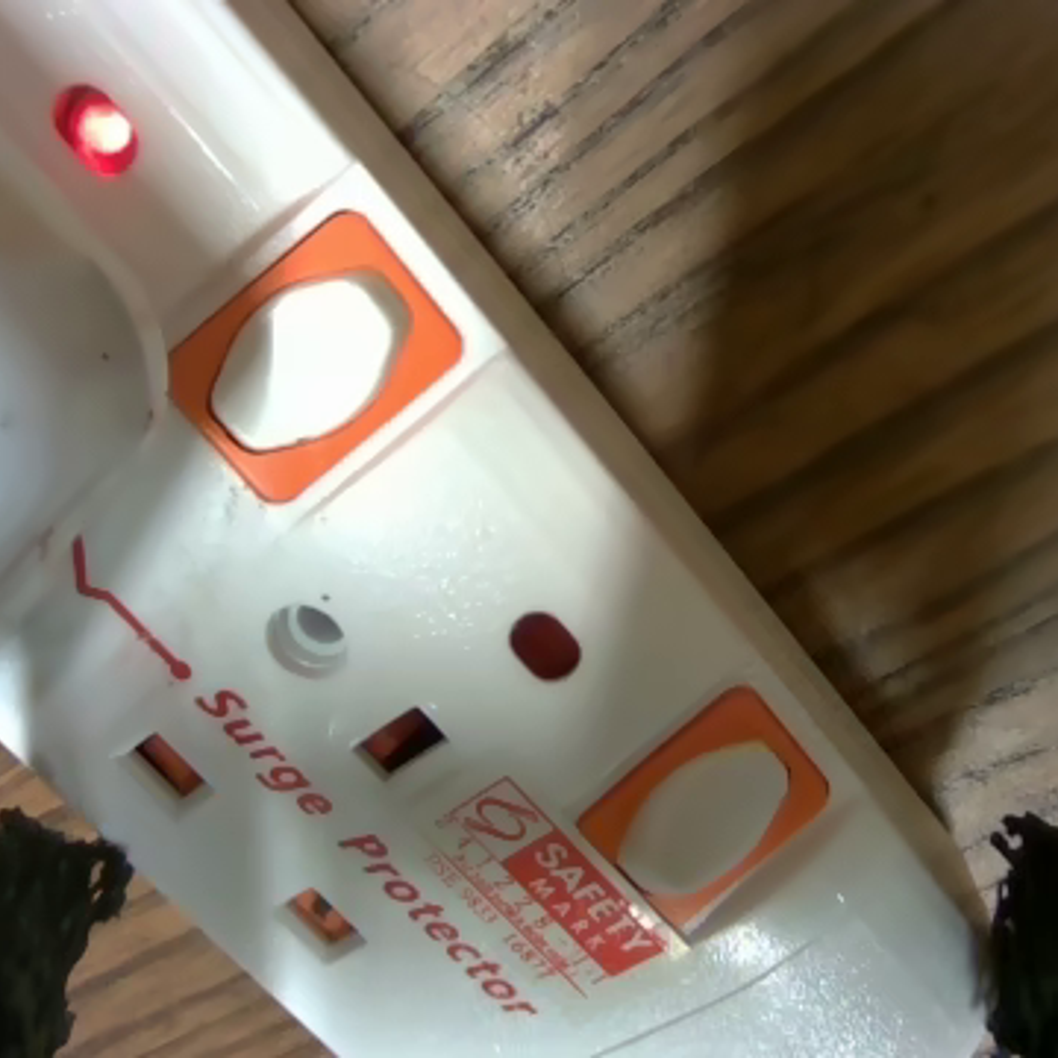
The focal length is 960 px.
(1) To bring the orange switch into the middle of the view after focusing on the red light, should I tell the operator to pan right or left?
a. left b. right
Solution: b
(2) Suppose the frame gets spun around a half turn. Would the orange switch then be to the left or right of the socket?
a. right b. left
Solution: a
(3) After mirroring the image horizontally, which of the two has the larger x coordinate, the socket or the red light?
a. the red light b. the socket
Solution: a
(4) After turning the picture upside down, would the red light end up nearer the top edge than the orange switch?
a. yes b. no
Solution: b
